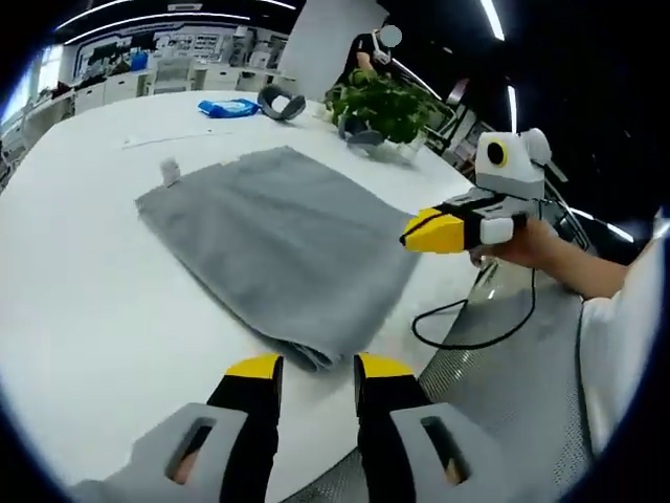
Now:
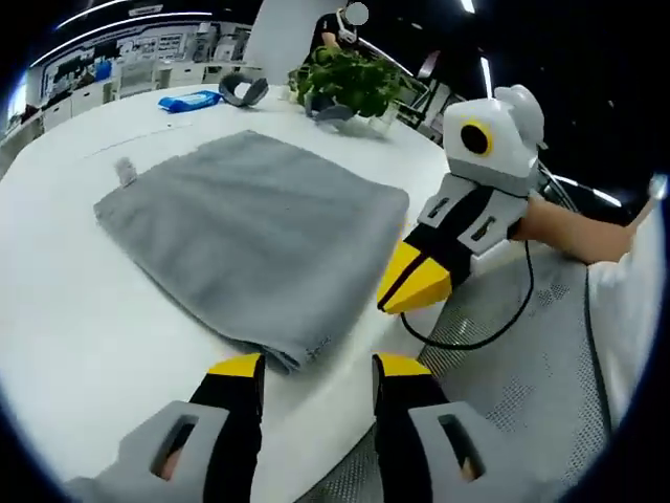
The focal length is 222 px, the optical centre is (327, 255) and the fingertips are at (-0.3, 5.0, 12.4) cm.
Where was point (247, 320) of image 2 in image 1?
[282, 322]
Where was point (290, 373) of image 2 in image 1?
[317, 371]
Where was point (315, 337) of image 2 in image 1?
[344, 342]
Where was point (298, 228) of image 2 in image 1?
[330, 247]
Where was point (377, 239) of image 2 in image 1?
[399, 264]
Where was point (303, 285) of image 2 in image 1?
[332, 298]
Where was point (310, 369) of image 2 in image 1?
[339, 368]
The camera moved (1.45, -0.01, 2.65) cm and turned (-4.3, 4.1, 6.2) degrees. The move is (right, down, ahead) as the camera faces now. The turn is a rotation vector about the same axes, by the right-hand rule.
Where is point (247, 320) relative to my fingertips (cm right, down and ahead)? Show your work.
Same point in image 1: (282, 322)
Lens distortion: too large to triangulate
Depth: about 15.8 cm
Right of the camera: about -6.1 cm
Down from the camera: about 5.0 cm
Offset = (right, down, depth) - fingertips = (-6.1, 5.0, 15.8) - (-0.3, 5.0, 12.4) = (-5.8, 0.0, 3.4) cm
Would closing now pinch that exact spot? no
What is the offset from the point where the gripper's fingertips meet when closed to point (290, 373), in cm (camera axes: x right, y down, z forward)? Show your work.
Same point in image 1: (317, 371)
Lens distortion: too large to triangulate
Depth: about 14.8 cm
Right of the camera: about -2.7 cm
Down from the camera: about 8.8 cm
Offset = (right, down, depth) - fingertips = (-2.7, 8.8, 14.8) - (-0.3, 5.0, 12.4) = (-2.4, 3.8, 2.4) cm
Would closing now pinch that exact spot? no
